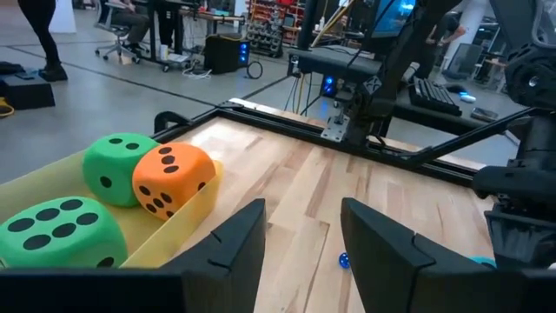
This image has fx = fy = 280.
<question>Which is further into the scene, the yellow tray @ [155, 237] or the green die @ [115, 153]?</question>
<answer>the green die</answer>
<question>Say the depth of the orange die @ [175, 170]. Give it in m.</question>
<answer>0.340 meters</answer>
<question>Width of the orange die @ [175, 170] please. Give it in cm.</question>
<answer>10.0 centimeters</answer>
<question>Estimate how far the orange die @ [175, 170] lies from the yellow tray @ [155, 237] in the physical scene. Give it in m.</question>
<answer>0.089 meters</answer>
